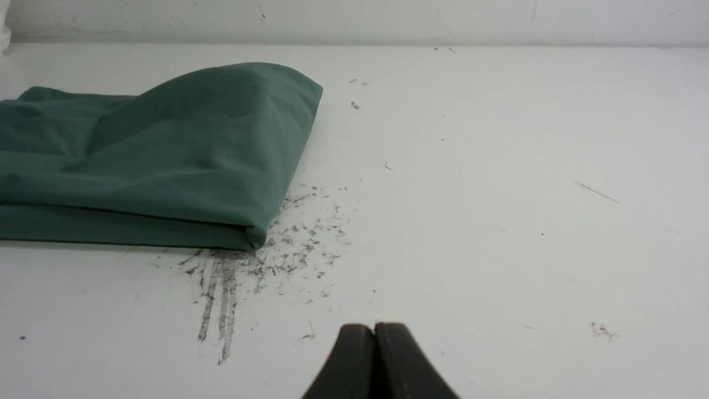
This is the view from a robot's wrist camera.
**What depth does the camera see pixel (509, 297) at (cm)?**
It's 34.0 centimetres away.

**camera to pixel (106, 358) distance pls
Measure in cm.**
Pixel (106, 358) sits about 30.5 centimetres away.

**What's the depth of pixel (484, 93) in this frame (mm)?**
Somewhere near 606 millimetres.

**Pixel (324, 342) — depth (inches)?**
I'd estimate 12.3 inches.

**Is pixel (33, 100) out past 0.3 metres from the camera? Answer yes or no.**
yes

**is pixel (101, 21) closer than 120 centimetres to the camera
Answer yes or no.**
yes

